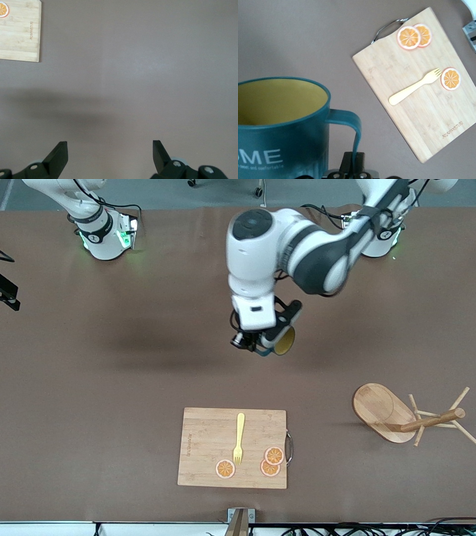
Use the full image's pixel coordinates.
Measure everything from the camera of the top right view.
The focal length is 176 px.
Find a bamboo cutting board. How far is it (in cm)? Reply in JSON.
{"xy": [422, 123], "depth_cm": 45.4}
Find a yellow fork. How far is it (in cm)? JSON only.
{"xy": [415, 86], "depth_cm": 44.1}
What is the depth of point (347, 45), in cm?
43.0
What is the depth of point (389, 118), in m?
0.46
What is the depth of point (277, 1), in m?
0.40
